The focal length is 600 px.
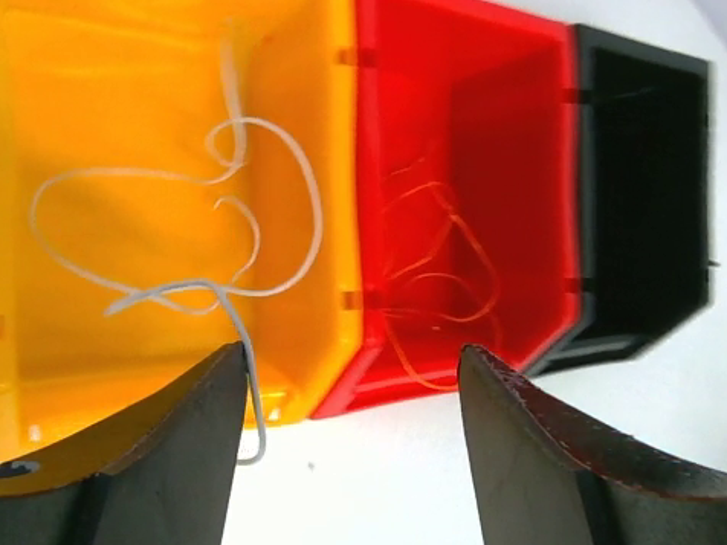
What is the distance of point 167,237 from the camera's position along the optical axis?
255 millimetres

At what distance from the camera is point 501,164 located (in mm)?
303

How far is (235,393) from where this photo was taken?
136 millimetres

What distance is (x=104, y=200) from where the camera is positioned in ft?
0.793

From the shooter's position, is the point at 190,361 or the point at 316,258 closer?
the point at 316,258

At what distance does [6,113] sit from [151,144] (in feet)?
0.301

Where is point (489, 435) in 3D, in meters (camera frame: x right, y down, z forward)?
(0.025, 0.032, 0.117)

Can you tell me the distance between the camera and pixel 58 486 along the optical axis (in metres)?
0.063

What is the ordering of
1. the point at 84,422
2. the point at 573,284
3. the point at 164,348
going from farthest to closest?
the point at 573,284, the point at 164,348, the point at 84,422

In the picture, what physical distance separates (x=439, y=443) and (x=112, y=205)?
0.212 metres

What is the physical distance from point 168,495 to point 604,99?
1.172 ft

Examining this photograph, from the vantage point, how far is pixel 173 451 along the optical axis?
0.091 m

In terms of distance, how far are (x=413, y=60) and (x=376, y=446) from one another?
195 millimetres

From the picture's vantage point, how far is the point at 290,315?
243 millimetres

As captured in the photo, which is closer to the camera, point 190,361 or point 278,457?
point 190,361

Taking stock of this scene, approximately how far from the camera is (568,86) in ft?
0.904

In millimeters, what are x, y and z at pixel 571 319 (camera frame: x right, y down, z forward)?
(97, 22, 278)

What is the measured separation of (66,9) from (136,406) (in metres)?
0.189

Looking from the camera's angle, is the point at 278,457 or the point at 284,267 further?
the point at 278,457

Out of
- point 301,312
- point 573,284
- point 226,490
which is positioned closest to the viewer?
point 226,490

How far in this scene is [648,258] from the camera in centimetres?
37.1

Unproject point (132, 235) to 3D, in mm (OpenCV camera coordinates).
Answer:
(-96, -15, 247)

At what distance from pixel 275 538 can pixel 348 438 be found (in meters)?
0.059
